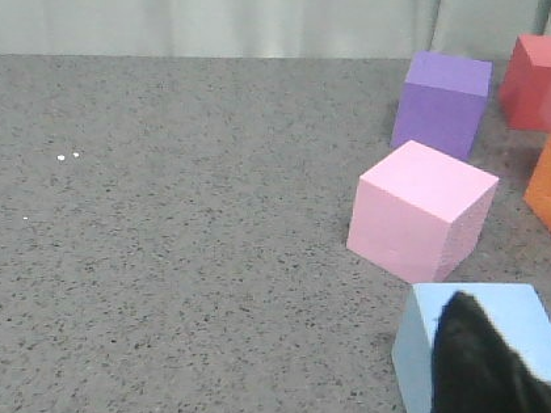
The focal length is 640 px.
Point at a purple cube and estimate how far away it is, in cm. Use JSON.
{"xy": [448, 88], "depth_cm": 47.9}
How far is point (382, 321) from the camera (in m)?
0.385
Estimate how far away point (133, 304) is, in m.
0.392
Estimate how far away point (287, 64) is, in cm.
64.3
